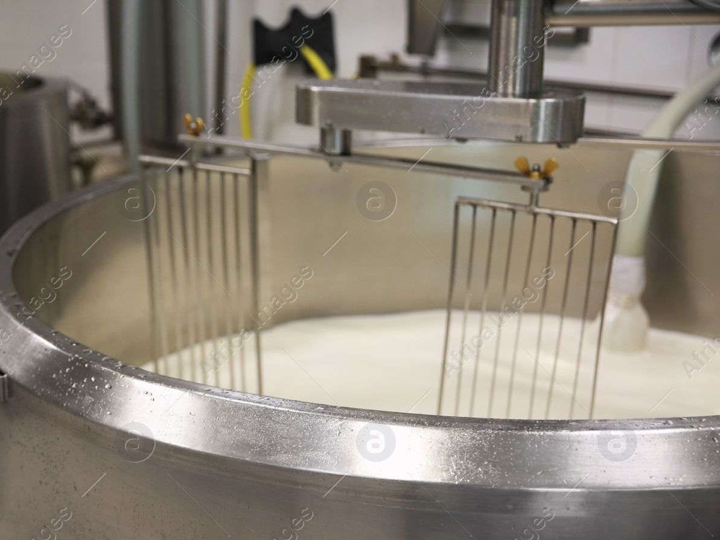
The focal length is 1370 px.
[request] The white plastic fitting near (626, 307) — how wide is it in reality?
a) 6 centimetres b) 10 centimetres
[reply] a)
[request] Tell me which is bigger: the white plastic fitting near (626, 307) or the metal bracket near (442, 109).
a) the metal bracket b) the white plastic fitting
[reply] a)
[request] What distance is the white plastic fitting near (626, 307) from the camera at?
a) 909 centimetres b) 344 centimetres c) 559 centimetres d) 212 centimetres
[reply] d)
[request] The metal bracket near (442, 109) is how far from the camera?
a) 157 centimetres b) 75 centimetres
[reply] a)
